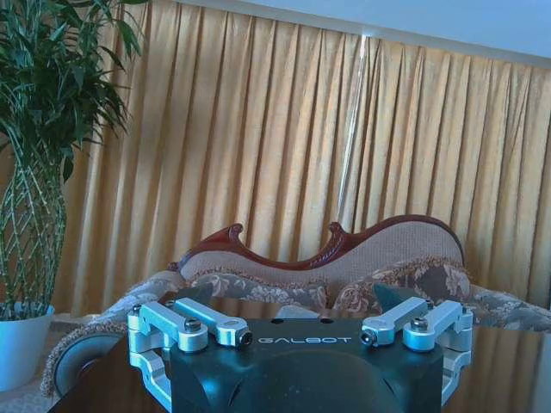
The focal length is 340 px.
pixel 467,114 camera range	8.5 feet
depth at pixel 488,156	8.6 feet
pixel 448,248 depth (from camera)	6.4 feet
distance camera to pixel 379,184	8.4 feet
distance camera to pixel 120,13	7.6 feet
